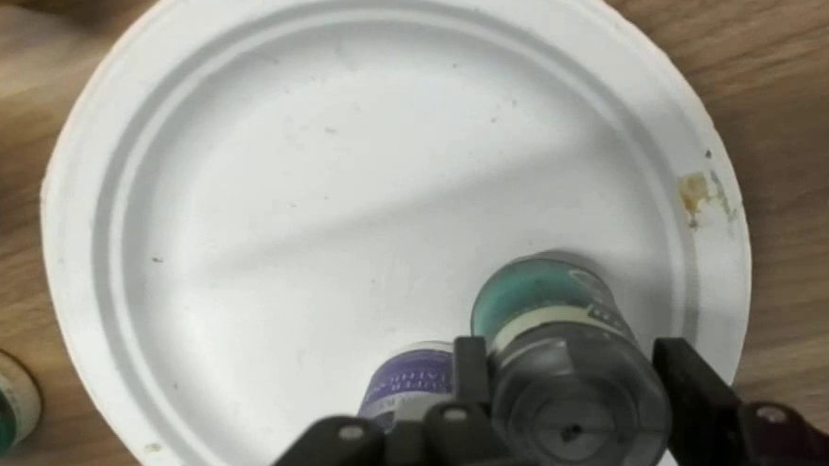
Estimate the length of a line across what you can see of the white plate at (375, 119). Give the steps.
Physical size ~ 20.3 cm
Edges: (49, 285), (701, 106)
Size in pixels = sqrt((701 - 49)**2 + (285 - 106)**2) = 676 px
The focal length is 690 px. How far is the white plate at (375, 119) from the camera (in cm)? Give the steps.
Distance = focal length * physical size / size in pixels = 690 * 20.3 / 676 = 20.7 cm
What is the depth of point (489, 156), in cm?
20.9
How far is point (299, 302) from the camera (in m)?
0.23
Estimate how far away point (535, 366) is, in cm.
15.2
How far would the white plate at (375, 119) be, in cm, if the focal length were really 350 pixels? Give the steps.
Distance = focal length * physical size / size in pixels = 350 * 20.3 / 676 = 10.5 cm
